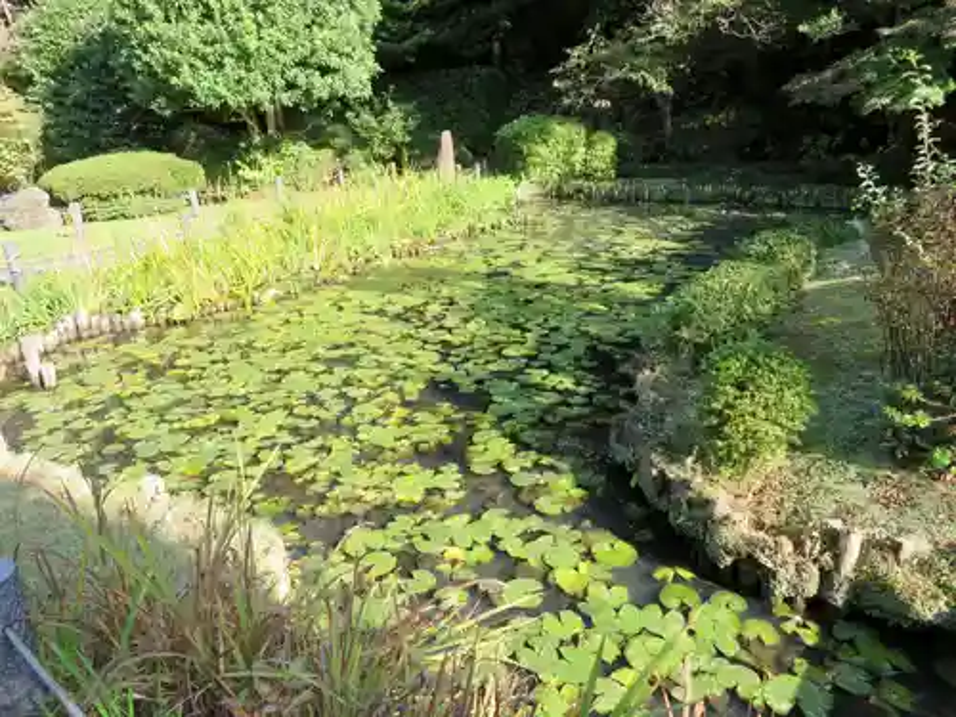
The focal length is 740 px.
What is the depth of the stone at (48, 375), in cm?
611.3
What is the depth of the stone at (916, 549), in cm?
315.2
